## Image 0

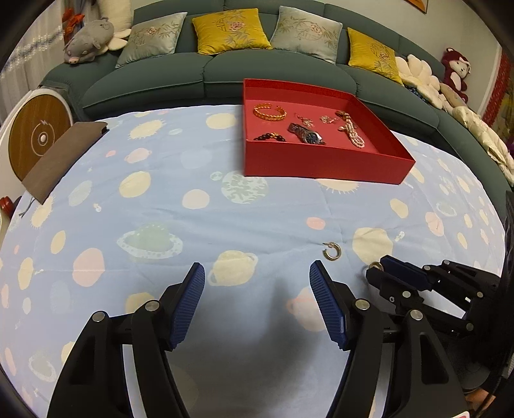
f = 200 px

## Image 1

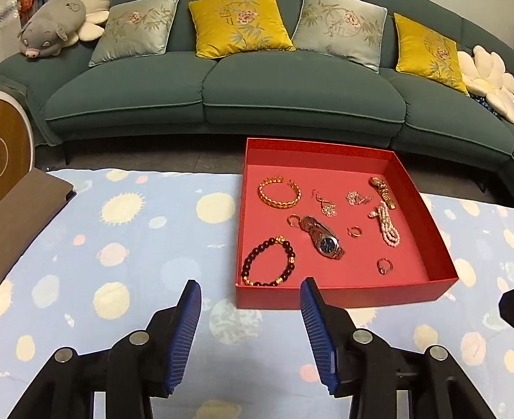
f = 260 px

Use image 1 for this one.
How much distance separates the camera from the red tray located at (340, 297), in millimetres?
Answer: approx. 228 millimetres
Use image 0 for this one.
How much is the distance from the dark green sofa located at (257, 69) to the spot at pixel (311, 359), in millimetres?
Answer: approx. 913 millimetres
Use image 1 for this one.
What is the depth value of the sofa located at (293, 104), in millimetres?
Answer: approx. 788 millimetres
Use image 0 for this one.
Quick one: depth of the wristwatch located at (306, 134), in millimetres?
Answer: approx. 271 millimetres
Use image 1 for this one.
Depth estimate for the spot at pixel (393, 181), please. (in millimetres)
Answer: approx. 384 millimetres
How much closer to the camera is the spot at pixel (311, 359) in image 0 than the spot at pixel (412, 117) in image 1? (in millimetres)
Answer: 667 millimetres
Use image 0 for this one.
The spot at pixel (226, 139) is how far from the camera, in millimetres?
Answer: approx. 271 millimetres
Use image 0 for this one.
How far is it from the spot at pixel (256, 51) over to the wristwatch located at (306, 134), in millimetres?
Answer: approx. 886 millimetres
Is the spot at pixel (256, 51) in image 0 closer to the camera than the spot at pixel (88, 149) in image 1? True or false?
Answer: true
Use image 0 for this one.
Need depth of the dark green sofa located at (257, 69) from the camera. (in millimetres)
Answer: approx. 673 millimetres
